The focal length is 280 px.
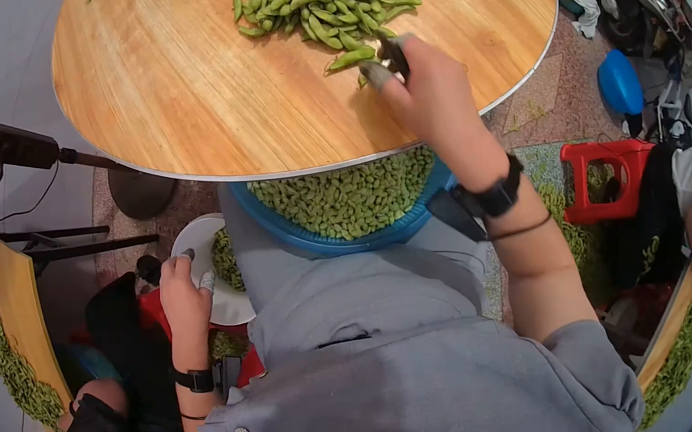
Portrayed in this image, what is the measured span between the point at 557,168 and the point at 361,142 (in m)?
1.29

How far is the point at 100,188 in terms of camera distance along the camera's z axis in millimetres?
1011

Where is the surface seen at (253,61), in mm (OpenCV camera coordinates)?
(-108, -176, 275)

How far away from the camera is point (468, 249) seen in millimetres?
474

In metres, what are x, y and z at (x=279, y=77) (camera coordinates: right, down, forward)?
(-0.074, -0.152, 0.279)

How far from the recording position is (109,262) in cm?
105.2

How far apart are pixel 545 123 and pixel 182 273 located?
1.50m

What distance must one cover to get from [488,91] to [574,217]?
1.15 meters

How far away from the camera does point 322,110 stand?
0.931 feet

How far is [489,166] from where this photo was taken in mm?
218

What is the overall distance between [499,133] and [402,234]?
895mm

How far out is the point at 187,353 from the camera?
296 mm

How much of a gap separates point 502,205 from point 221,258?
91.6 centimetres

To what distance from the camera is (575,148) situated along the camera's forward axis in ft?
3.29

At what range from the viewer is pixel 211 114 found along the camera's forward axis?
0.912 ft

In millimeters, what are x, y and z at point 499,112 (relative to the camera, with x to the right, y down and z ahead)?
(685, -439, 1047)

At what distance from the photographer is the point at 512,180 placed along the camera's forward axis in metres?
0.22

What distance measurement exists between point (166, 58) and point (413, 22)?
1.068ft
